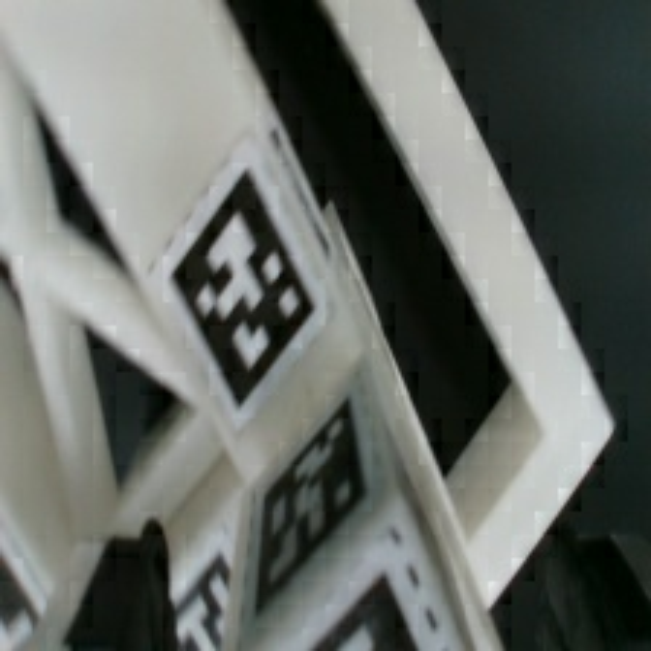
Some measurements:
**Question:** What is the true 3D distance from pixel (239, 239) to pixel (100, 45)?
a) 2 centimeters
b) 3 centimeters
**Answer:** b

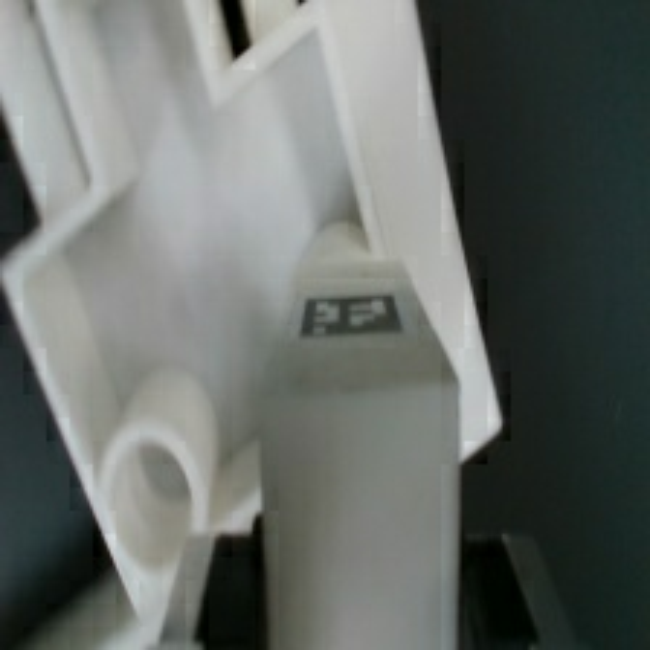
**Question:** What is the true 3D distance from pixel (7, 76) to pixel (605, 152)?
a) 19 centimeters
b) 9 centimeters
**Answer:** a

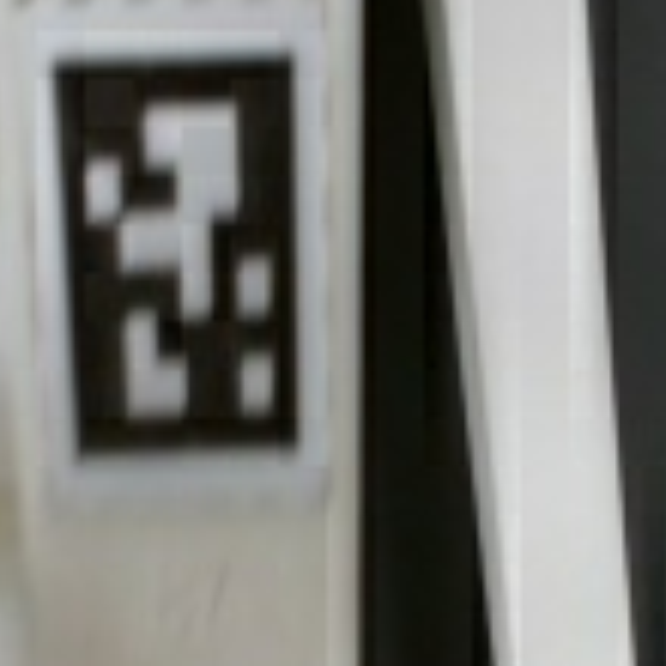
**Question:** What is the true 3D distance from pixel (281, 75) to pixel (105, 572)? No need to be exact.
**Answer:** 3 centimeters

